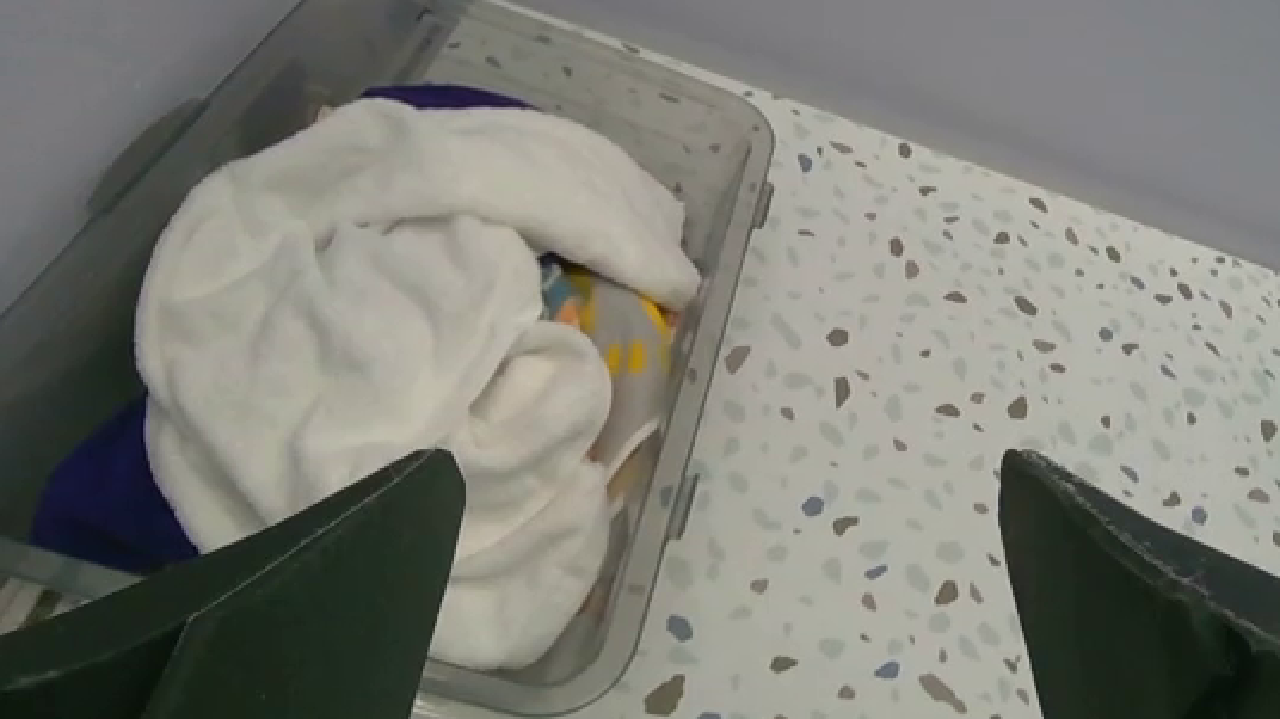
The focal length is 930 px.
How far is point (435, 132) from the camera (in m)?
0.514
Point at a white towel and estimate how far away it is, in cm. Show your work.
Position in the image: (380, 330)
Endpoints: (148, 266), (604, 424)
Apparent span = sqrt((604 - 148)^2 + (424 - 266)^2) = 483 px
True span ≈ 23.0 cm
Distance = focal length * true span / apparent span = 930 * 23.0 / 483 = 44.3 cm
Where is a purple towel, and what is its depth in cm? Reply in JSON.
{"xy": [94, 486], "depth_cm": 42.0}
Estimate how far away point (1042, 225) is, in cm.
80.4
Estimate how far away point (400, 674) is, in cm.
12.3
